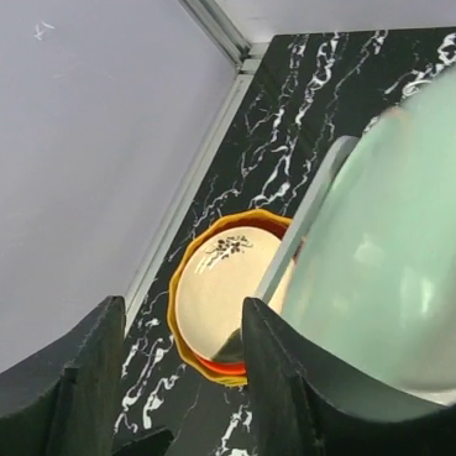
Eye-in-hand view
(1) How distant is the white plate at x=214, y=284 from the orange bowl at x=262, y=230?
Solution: Around 3.3 inches
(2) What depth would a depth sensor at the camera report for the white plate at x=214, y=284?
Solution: Around 21.8 inches
